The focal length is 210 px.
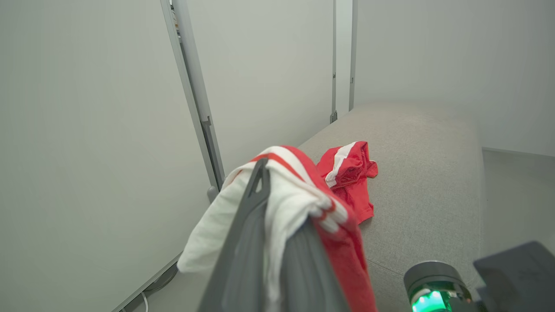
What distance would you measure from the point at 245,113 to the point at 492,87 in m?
1.231

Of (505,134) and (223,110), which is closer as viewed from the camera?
(223,110)

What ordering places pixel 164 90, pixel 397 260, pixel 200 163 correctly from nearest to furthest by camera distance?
pixel 397 260 → pixel 164 90 → pixel 200 163

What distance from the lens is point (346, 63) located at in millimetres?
1354

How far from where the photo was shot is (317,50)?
3.971 ft

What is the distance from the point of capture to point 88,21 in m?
0.434

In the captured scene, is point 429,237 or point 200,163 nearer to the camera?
point 429,237

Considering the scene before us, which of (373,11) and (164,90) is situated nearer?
(164,90)

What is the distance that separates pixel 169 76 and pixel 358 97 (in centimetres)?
119.1

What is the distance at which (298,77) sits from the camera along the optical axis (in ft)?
3.665

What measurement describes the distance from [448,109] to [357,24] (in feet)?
2.252

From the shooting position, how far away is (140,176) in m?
0.585

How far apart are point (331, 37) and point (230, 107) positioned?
2.972ft

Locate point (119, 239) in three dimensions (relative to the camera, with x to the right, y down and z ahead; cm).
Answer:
(-43.4, 25.1, 56.6)

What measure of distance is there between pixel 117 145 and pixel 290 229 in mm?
618

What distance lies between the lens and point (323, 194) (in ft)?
0.248

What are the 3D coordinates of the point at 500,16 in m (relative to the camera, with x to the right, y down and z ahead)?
(1.002, -0.595, 0.884)

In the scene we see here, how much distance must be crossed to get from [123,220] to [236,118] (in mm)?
493

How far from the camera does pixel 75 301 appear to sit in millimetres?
497

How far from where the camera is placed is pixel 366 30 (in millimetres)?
1211

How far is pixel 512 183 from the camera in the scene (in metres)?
0.938

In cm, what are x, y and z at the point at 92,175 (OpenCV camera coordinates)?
(-44.5, 6.5, 49.2)

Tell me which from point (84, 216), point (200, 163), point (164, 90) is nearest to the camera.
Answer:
point (84, 216)
